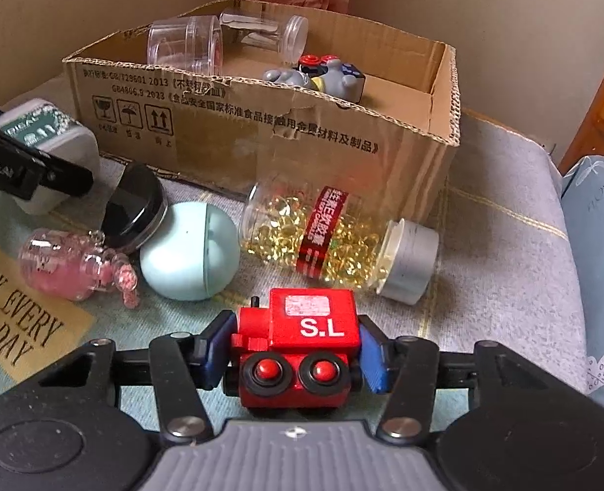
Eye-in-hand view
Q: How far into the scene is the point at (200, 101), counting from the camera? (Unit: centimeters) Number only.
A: 17.9
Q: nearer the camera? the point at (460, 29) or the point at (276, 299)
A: point at (276, 299)
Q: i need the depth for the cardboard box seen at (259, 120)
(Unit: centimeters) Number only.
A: 17.6
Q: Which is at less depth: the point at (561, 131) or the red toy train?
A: red toy train
